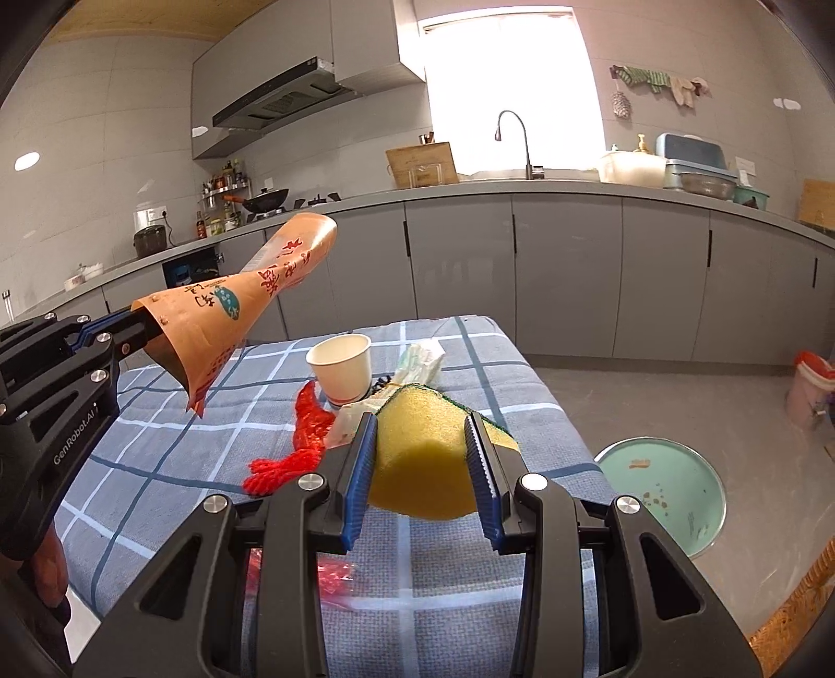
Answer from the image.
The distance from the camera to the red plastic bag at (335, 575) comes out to 169 mm.
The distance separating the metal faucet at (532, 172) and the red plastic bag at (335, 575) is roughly 1652 mm.
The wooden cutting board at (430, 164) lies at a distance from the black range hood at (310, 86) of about 883 mm.
